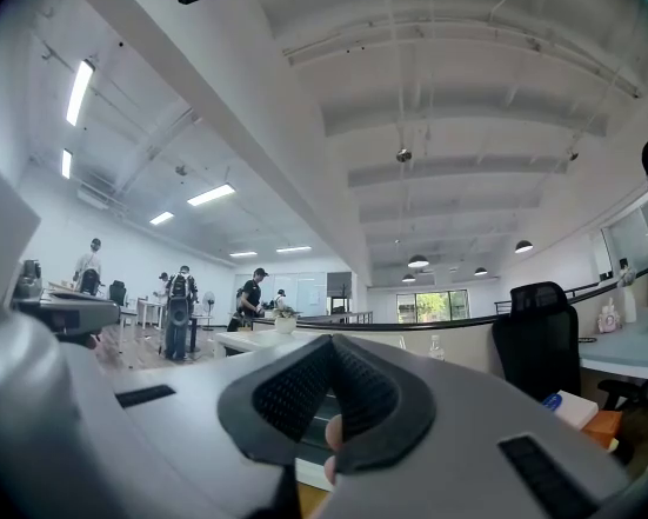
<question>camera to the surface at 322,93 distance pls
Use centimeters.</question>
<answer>177 cm</answer>
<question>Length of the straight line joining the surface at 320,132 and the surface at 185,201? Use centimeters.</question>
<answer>413 cm</answer>
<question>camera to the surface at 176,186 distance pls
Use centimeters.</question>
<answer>341 cm</answer>
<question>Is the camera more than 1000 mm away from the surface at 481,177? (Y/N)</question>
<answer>Y</answer>
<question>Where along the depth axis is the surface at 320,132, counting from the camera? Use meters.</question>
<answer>2.18 m</answer>
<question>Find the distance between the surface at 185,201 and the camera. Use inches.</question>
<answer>157 in</answer>
